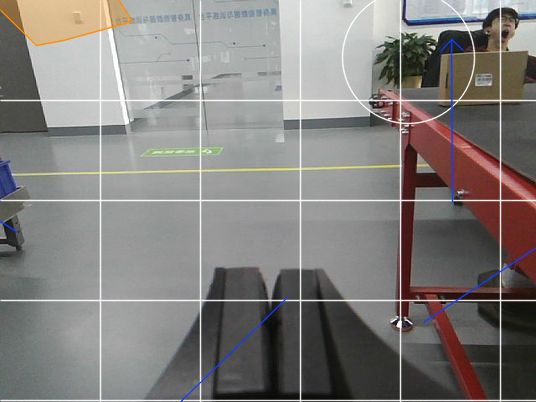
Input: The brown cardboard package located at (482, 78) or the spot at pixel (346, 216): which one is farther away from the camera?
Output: spot at pixel (346, 216)
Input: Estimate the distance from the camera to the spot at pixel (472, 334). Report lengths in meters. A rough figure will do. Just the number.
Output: 1.4
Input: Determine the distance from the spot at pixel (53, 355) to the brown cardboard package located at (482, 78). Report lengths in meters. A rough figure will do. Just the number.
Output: 1.7
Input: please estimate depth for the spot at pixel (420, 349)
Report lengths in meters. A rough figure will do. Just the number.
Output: 1.4
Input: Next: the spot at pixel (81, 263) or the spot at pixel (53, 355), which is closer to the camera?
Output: spot at pixel (53, 355)
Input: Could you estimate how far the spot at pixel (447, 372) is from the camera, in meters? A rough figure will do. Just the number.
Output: 1.3
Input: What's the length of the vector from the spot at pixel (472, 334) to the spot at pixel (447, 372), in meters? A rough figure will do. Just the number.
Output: 0.2
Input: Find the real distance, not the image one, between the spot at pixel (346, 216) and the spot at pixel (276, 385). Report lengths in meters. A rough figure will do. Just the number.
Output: 2.3
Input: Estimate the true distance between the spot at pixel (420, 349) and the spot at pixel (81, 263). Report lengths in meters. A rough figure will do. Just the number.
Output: 1.6
